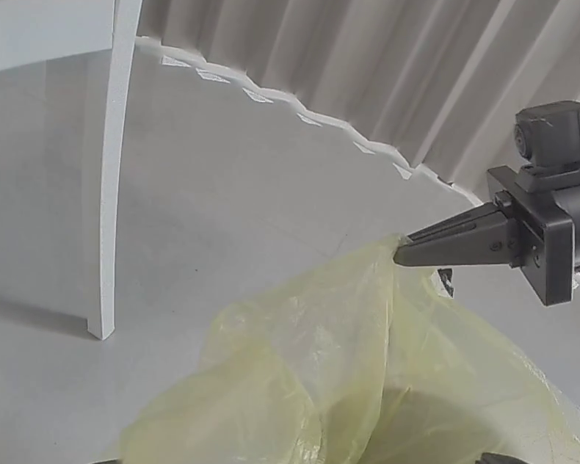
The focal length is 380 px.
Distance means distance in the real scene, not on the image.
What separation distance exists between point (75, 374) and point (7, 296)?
163 mm

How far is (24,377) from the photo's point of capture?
37.4 cm

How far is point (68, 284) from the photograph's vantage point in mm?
501

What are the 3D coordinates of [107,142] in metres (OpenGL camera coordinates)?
(-0.155, 0.079, -0.306)

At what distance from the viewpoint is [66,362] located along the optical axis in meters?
0.411

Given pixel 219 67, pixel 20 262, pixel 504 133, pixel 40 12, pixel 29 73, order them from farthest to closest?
pixel 219 67
pixel 504 133
pixel 29 73
pixel 20 262
pixel 40 12

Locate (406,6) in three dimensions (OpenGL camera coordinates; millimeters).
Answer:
(378, 750, -1141)

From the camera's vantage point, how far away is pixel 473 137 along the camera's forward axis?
4.033ft

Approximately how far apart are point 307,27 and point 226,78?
1.245 ft

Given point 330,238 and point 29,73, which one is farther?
point 29,73

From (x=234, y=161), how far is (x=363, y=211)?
0.347 meters

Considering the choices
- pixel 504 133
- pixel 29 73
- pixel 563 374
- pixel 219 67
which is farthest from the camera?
pixel 219 67

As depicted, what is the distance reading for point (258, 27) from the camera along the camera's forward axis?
1364 mm

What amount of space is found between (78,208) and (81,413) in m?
0.389

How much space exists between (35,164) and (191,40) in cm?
104.5

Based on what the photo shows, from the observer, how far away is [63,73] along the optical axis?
3.546ft

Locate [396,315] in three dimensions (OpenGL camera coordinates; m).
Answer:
(0.065, -0.050, -0.223)

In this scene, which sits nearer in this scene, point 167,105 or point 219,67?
point 167,105

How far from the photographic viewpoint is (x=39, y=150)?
0.725 m

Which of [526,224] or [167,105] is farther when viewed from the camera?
[167,105]

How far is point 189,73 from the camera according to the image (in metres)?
1.410

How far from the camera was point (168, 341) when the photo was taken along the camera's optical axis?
19.28 inches

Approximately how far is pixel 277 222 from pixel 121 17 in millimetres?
580
